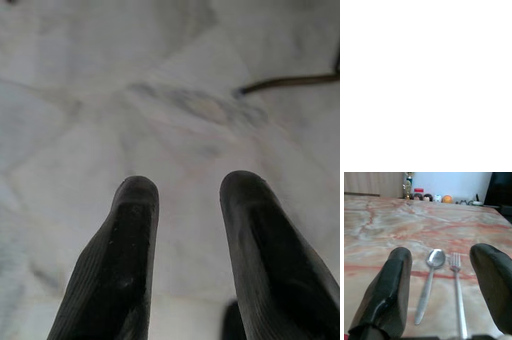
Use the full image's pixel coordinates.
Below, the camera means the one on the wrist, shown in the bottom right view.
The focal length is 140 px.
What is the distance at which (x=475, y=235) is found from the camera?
49.2 cm

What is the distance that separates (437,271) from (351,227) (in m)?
0.370

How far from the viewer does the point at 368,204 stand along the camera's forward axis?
0.782 m

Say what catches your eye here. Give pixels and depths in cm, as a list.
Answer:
- spoon [431,277]: 29.1 cm

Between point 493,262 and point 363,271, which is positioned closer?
point 493,262

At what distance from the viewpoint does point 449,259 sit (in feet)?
1.146

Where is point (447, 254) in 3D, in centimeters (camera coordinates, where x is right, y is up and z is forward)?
(5.3, 0.5, 37.4)

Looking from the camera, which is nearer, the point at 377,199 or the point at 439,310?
the point at 439,310

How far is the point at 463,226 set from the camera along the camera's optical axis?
57.1 cm

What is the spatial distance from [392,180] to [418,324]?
1.300 metres

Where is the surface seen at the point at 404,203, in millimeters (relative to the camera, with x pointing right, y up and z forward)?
(-146, 322, 854)

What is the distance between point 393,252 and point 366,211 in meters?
0.671

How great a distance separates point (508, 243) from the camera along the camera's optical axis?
0.459 m

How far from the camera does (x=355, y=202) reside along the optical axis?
0.813 meters

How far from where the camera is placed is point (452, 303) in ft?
0.791

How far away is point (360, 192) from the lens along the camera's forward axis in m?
1.078

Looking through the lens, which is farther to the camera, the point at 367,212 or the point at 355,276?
the point at 367,212

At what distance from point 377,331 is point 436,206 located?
2.805ft
